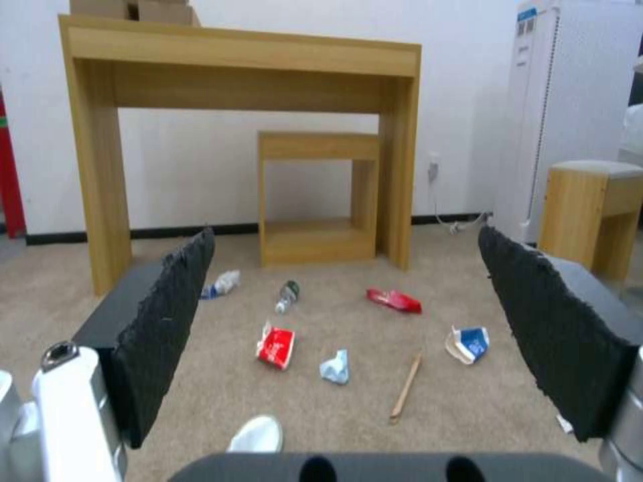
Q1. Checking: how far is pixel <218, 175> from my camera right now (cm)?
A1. Around 191 centimetres

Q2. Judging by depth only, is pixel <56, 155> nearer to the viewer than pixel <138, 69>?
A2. No

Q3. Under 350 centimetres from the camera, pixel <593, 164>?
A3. Yes

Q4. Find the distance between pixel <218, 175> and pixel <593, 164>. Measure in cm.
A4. Around 192 centimetres

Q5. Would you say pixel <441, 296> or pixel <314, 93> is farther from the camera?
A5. Pixel <314, 93>

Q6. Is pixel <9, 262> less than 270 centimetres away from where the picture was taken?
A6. Yes

